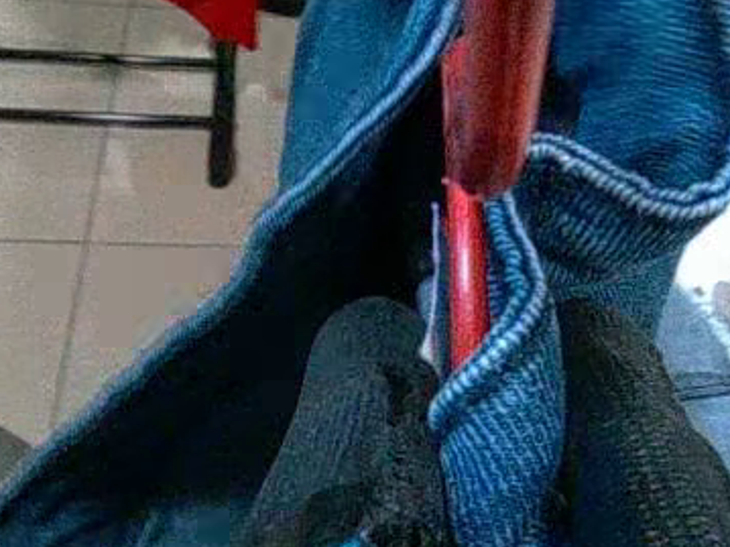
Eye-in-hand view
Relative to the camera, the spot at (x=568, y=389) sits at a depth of 3 inches.
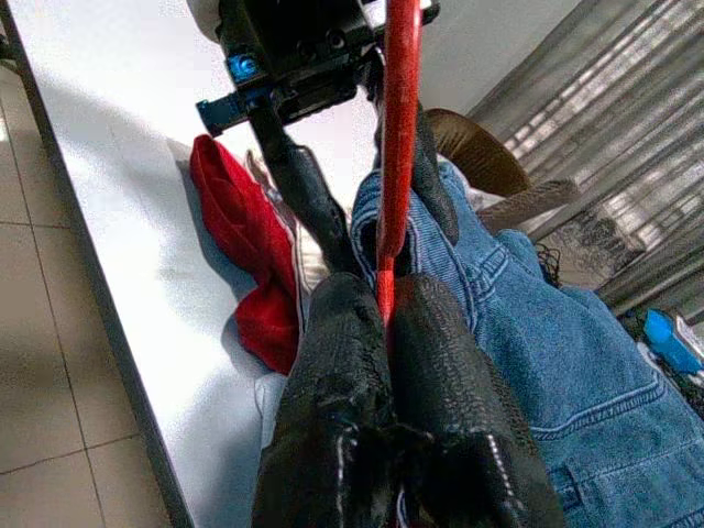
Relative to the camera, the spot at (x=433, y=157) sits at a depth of 6 inches.
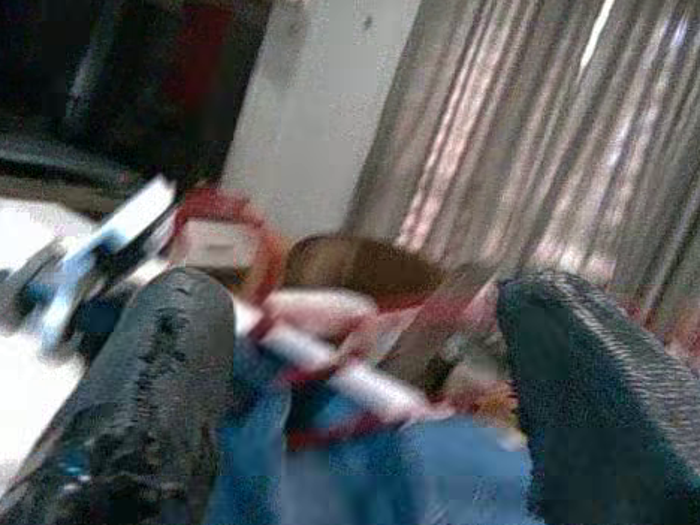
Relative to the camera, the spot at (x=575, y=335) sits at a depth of 3 inches.
